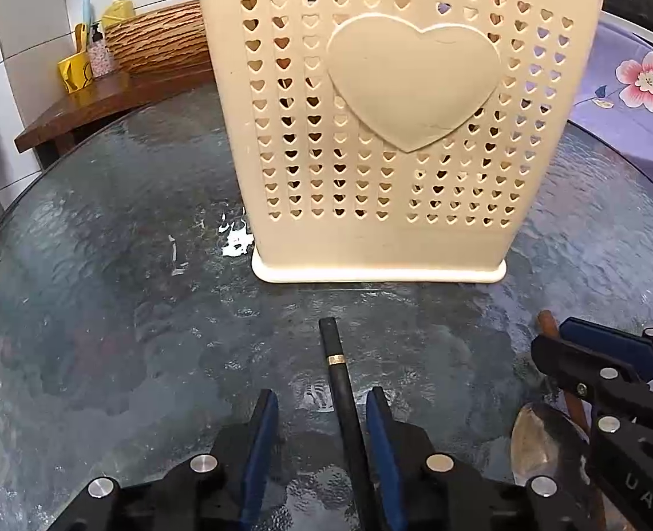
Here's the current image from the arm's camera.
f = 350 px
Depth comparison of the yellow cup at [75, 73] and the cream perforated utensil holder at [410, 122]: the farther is the yellow cup.
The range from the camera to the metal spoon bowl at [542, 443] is 10.9 centimeters.
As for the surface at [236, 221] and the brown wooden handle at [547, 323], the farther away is the surface at [236, 221].
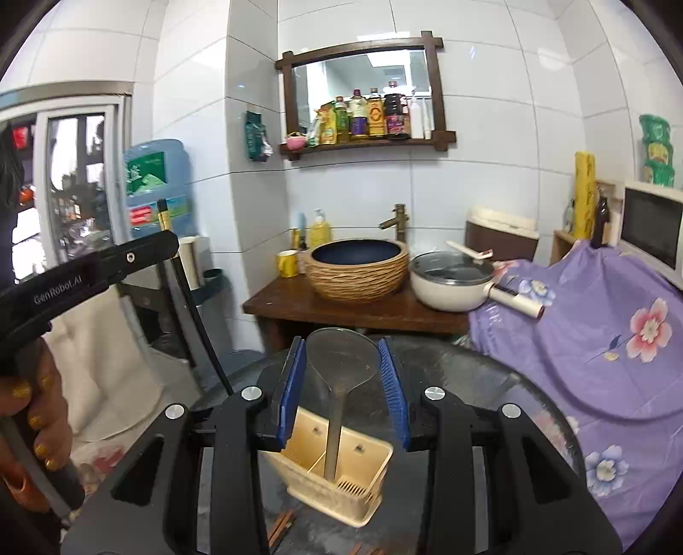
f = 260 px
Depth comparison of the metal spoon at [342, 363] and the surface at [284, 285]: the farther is the surface at [284, 285].
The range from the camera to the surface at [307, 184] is 119.0 centimeters.
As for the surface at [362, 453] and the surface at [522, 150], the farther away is the surface at [522, 150].
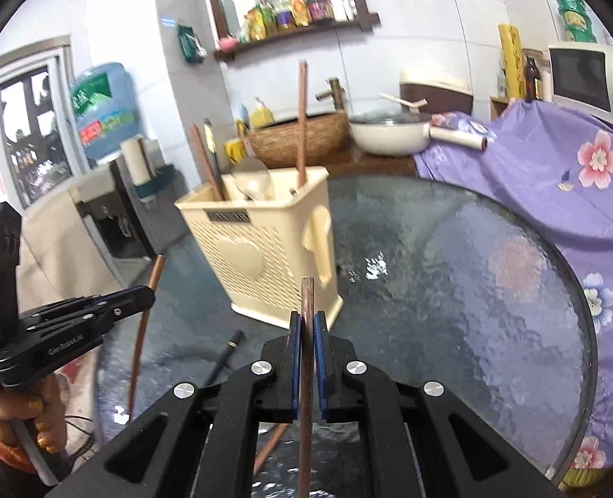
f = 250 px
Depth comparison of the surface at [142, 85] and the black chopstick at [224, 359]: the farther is the surface at [142, 85].
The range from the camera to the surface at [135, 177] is 72.5 centimeters.
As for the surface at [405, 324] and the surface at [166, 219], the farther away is the surface at [166, 219].
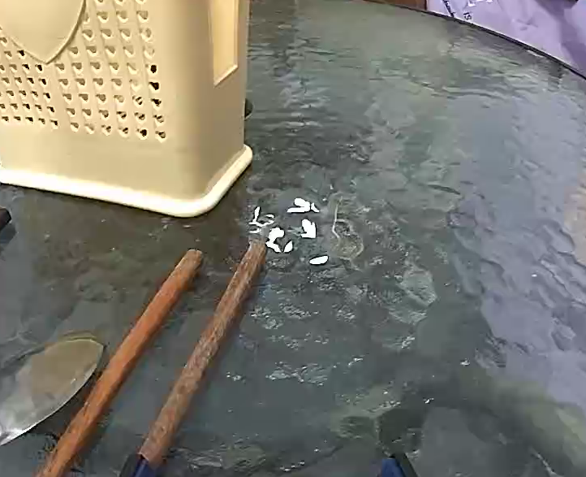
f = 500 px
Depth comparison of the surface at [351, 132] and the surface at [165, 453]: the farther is the surface at [351, 132].
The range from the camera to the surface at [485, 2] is 65.5 centimeters.
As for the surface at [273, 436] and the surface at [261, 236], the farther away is the surface at [261, 236].
